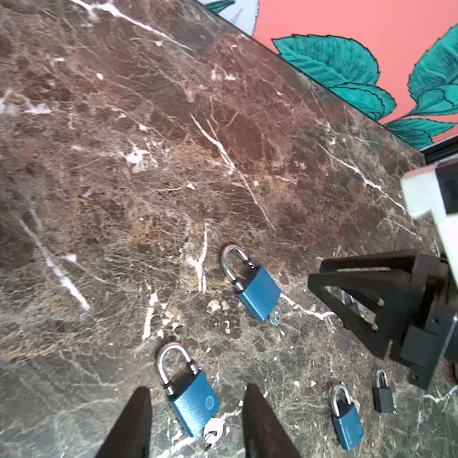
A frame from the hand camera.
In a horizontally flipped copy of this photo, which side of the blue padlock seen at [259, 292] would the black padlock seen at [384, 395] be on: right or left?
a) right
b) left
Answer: b
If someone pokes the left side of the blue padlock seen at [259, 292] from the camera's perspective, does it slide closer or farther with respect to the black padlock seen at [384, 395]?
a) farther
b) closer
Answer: b
